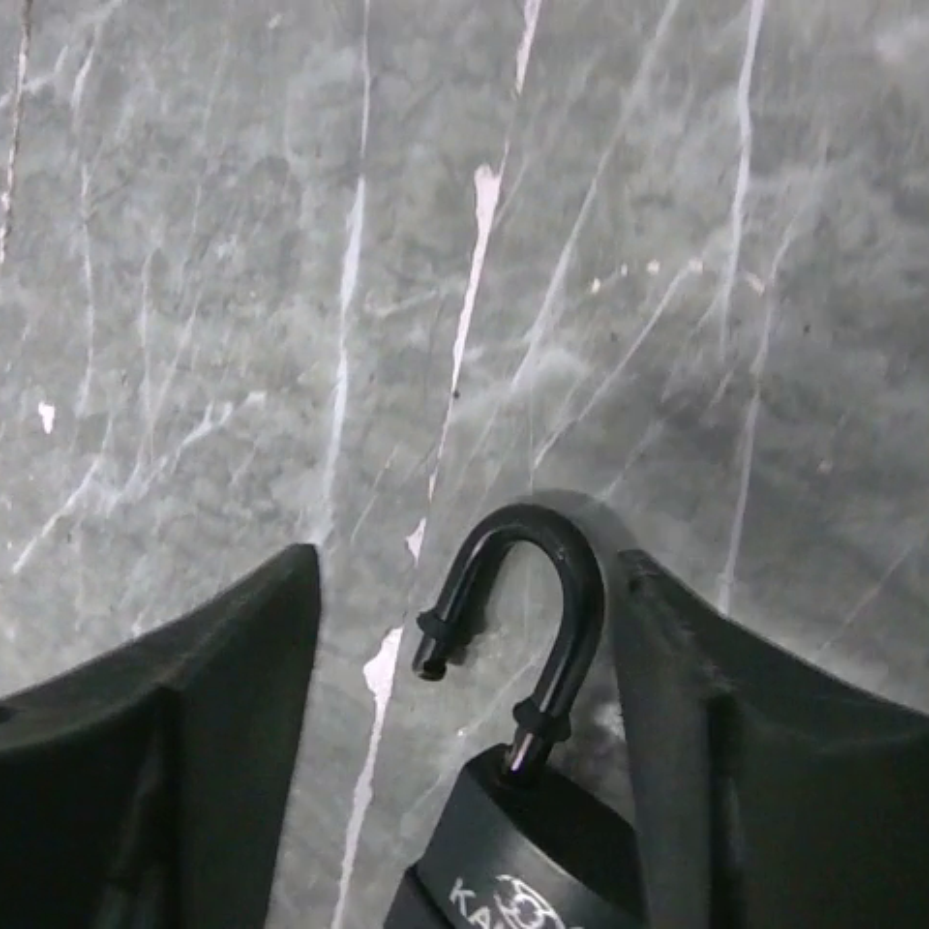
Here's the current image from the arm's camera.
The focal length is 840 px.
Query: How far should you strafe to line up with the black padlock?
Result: right 0.011 m
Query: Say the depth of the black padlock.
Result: 0.159 m
